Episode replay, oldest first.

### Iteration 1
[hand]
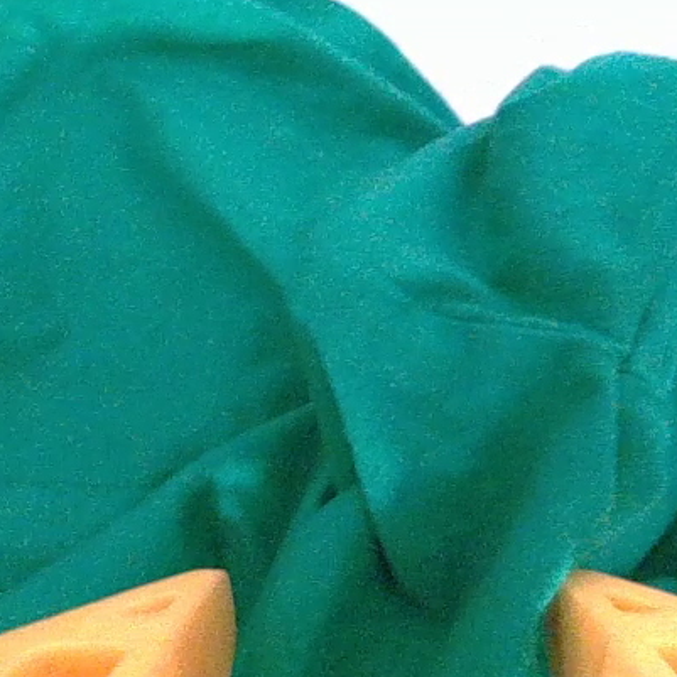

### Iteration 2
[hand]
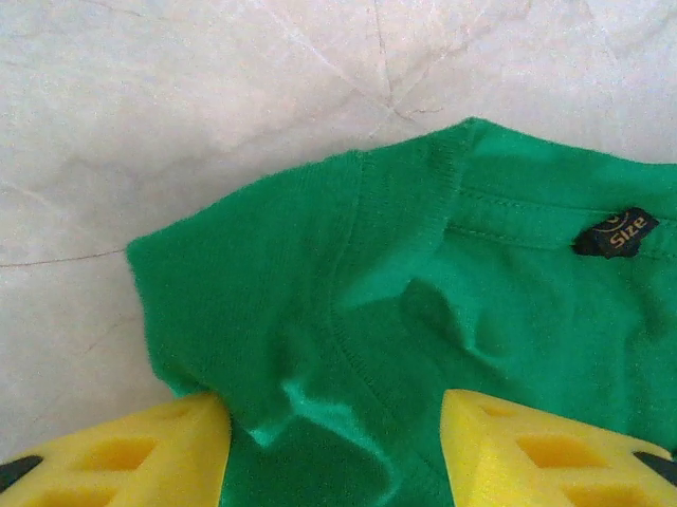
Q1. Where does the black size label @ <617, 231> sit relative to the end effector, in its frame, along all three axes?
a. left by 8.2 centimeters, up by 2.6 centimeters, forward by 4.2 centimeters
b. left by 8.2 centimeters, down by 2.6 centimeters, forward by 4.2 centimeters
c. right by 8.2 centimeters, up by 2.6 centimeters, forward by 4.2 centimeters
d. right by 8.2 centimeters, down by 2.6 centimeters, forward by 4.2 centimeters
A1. c

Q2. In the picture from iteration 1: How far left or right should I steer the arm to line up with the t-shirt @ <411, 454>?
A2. Right by 0.3 centimeters

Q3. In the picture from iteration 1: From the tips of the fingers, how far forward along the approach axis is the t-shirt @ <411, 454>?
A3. 1.5 centimeters

